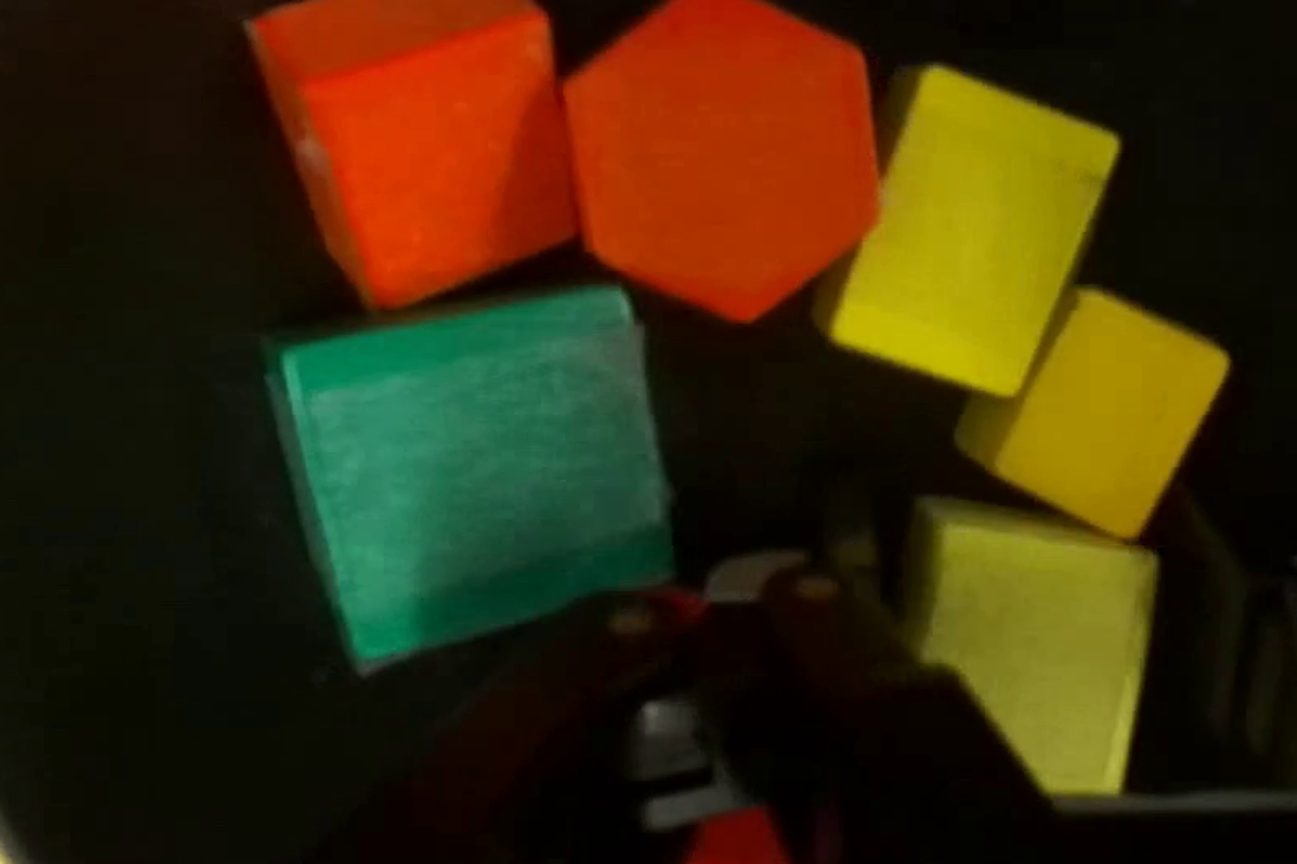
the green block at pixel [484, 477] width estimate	4.1 cm
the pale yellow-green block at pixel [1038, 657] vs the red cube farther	the pale yellow-green block
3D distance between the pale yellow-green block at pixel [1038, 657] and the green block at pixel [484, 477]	7.4 cm
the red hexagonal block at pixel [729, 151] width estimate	3.7 cm
